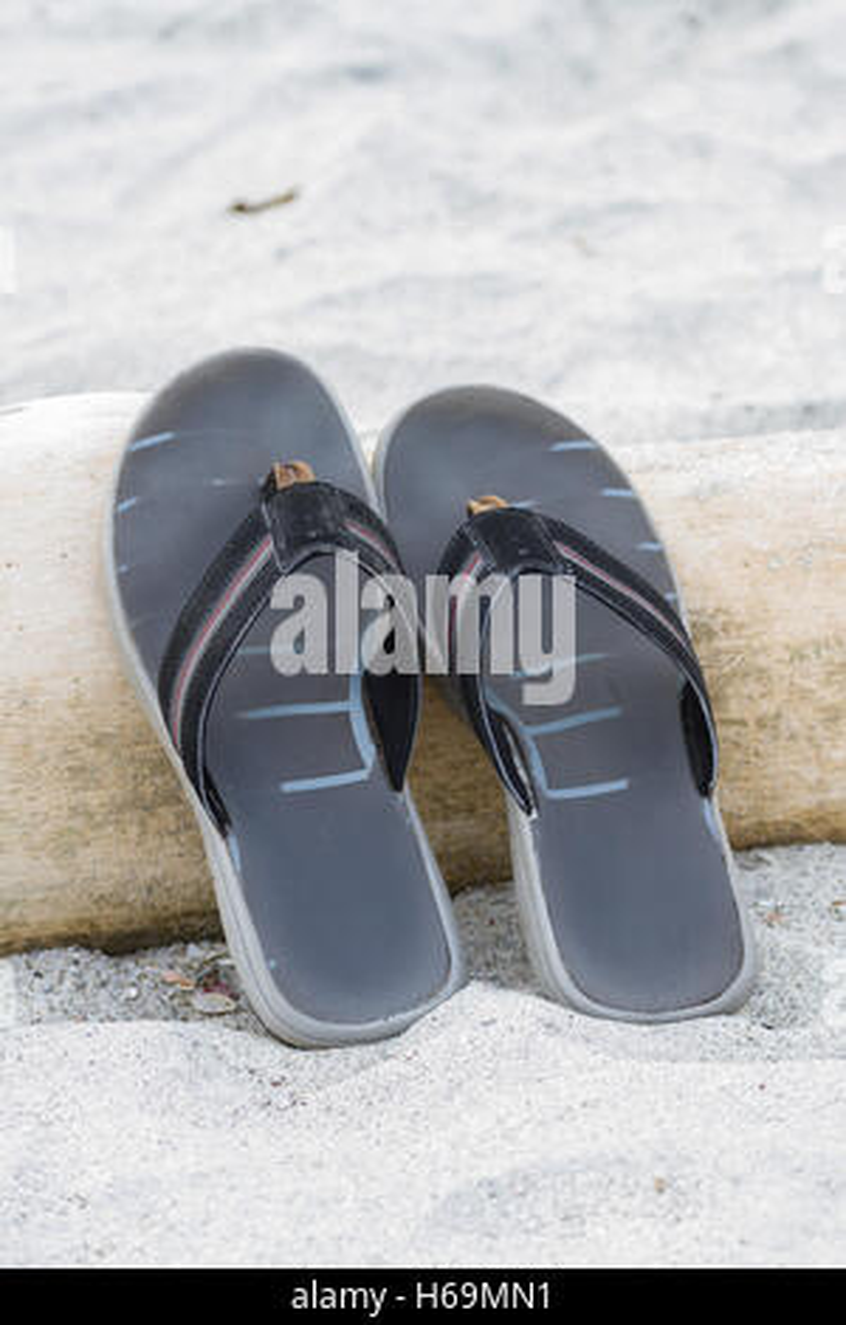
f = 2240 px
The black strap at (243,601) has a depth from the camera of 875 mm.
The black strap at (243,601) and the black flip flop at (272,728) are 59 mm apart.
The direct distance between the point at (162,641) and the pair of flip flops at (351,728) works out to 86 mm.
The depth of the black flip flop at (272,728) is 903 mm.
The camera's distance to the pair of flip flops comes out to 910 mm.
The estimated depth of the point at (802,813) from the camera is 934 mm.
